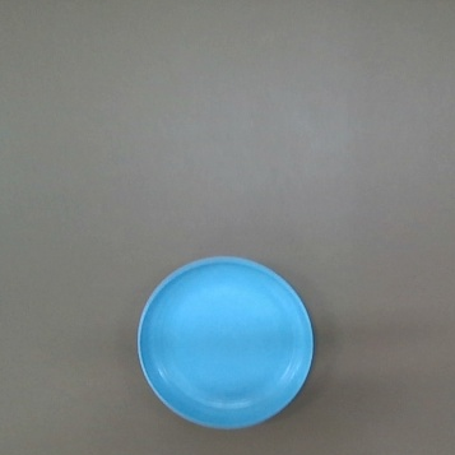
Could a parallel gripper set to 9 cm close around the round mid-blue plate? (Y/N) N
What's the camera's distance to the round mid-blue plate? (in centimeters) Looks like 57.5 cm.
